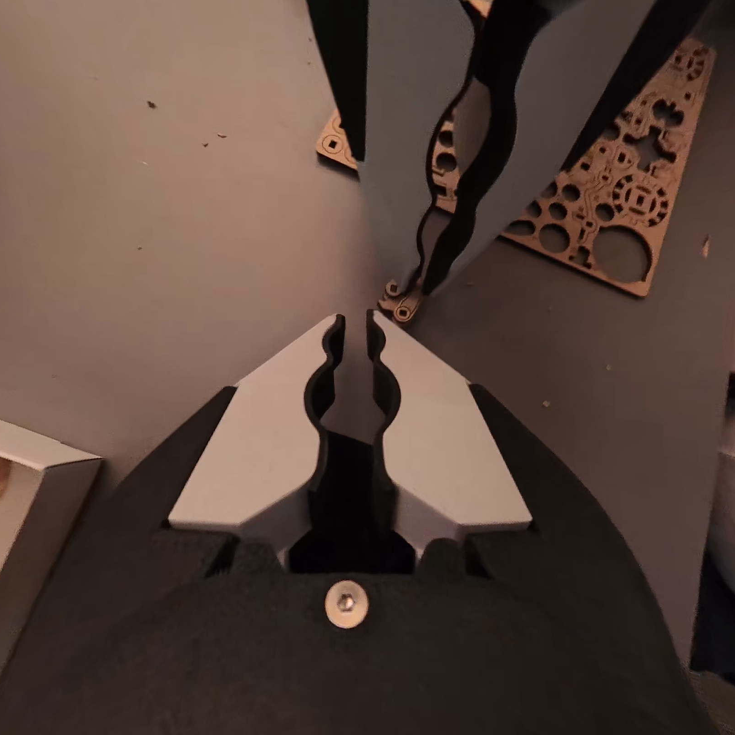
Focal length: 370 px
Give the depth of point (x=128, y=389) relative to the camera. About 15.6 cm
Give the depth of point (x=80, y=205) relative to the camera. About 16.5 cm
Give the depth of the laser-cut wooden sheet seen at (x=607, y=195) relative to the camera. About 19.1 cm
Give the depth of point (x=669, y=101) relative to the camera. About 20.2 cm
Give the depth of point (x=642, y=138) relative to the camera. About 20.1 cm
Give the depth of point (x=433, y=364) relative to the camera. About 10.3 cm
Judge whether point (x=306, y=549) lies more than 32 cm away from the camera. No
